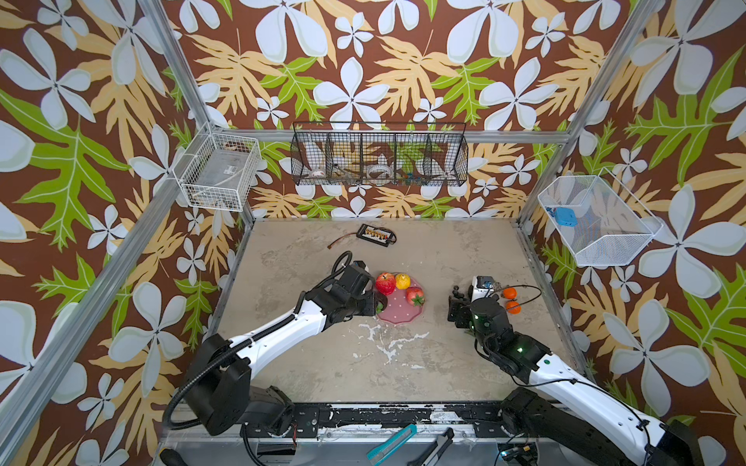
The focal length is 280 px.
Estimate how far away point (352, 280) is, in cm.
63.8
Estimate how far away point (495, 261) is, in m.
1.09
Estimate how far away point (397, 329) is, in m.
0.92
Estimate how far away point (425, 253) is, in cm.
111.3
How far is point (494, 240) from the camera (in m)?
1.16
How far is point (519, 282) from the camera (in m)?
1.03
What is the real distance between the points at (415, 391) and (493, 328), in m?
0.34
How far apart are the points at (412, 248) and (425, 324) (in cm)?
31.5
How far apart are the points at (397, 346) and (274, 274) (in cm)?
51.1
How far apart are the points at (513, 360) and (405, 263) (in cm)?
56.7
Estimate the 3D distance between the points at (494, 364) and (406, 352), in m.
0.34
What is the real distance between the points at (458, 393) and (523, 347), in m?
0.32
